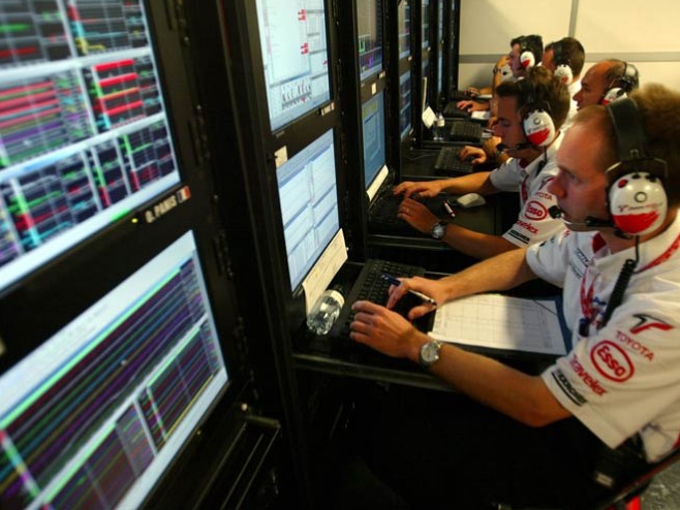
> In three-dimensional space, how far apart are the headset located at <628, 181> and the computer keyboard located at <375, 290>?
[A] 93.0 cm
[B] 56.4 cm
B
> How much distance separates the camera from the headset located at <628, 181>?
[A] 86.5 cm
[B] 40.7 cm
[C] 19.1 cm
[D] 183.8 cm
A
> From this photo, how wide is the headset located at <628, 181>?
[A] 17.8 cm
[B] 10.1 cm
A
